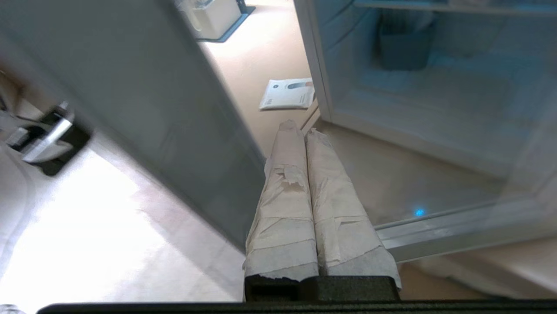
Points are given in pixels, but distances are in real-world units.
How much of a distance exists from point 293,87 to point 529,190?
0.47 m

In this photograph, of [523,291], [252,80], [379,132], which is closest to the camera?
[523,291]

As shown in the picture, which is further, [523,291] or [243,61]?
[243,61]

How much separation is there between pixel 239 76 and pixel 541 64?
2.024 ft

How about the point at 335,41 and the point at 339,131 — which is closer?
the point at 335,41

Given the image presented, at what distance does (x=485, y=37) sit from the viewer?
0.47m

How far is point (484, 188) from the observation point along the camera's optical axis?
400 mm

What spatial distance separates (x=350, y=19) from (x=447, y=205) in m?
0.32

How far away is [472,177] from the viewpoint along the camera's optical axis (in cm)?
41.3

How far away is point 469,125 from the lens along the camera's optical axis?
41.1 centimetres

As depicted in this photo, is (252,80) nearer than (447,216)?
No

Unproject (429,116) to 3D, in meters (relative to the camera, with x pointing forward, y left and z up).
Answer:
(0.440, -0.234, 0.064)

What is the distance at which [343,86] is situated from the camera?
0.51 m

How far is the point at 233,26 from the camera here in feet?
3.04

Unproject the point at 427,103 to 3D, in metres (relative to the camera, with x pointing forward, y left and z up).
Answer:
(0.455, -0.239, 0.089)

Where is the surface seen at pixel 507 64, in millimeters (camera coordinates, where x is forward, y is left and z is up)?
(452, -367, 150)

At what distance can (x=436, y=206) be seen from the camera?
0.41 m

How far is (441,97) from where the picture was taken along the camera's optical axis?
45.4 cm

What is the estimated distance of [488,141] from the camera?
15.30 inches

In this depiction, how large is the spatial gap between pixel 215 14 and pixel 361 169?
2.202 ft

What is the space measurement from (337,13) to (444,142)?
9.68 inches

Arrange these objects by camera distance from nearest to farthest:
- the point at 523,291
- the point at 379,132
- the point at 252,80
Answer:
the point at 523,291, the point at 379,132, the point at 252,80

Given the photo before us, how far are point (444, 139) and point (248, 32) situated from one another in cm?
70.4
